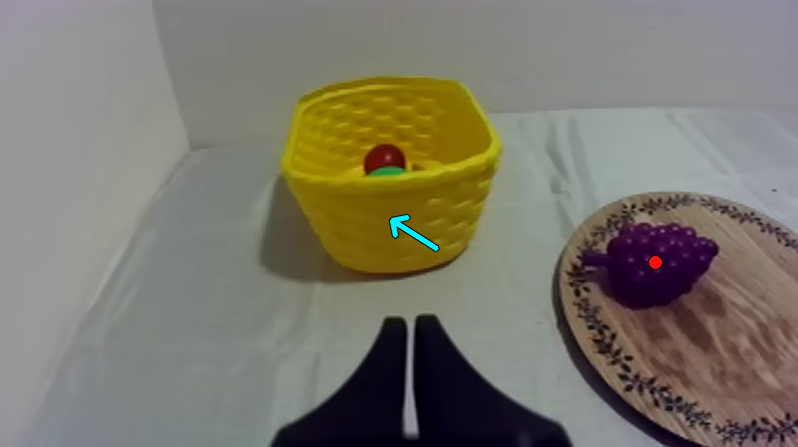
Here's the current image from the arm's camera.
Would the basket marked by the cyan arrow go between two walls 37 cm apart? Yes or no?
yes
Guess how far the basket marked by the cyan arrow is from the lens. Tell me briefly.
Around 37.9 cm.
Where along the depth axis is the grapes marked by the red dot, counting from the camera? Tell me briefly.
It's roughly 34.1 cm from the lens.
